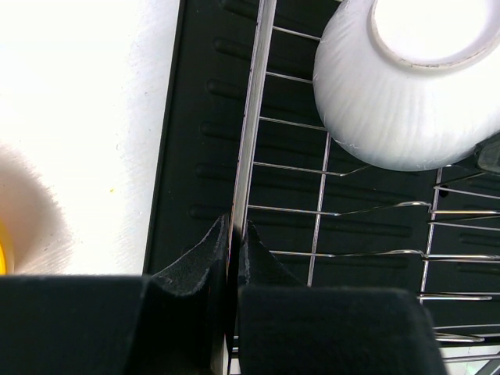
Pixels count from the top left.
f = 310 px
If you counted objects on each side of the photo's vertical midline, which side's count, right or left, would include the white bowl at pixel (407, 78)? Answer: right
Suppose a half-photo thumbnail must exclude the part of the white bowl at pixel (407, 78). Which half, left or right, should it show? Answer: left
